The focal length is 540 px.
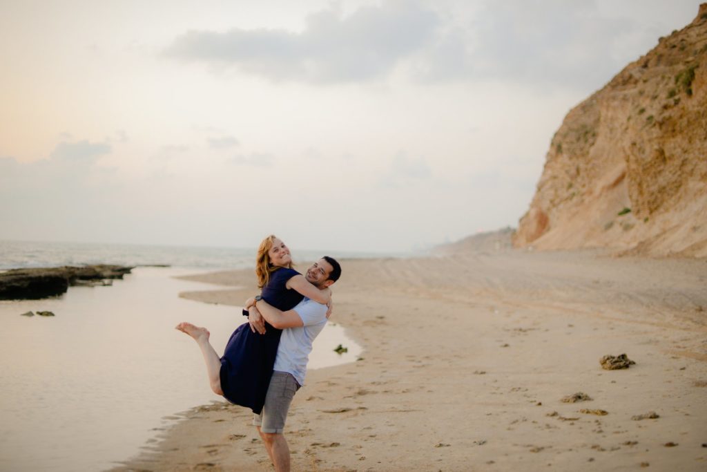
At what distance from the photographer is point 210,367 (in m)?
3.89

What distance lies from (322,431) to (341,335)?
610 cm

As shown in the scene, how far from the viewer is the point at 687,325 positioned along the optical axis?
31.2 feet

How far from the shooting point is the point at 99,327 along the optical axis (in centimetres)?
1152

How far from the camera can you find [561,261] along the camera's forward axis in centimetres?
2220

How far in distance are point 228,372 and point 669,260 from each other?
56.7 ft

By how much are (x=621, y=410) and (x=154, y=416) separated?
4893mm

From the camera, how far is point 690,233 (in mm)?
18688

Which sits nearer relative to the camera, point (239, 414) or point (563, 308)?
point (239, 414)

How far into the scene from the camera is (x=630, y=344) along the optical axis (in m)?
8.28

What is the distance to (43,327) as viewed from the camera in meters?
11.0

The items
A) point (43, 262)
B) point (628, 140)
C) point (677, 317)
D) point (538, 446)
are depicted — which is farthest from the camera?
point (43, 262)

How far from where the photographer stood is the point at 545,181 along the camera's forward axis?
3994 centimetres

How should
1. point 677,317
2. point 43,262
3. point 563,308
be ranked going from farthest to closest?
point 43,262, point 563,308, point 677,317

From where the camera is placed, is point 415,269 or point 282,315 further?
point 415,269

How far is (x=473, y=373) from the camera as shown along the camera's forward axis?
7625 mm

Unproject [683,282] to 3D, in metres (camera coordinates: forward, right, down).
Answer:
(14.08, 8.60, 1.20)

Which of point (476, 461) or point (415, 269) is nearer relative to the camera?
point (476, 461)

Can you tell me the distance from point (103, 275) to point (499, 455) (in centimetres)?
2293

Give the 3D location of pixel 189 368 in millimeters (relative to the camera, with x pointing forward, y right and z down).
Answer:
(8172, -2479, 2004)

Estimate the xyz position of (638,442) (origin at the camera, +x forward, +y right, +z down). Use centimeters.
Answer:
(440, 232, 168)

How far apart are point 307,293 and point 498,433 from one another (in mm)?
2468

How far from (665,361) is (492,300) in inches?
325
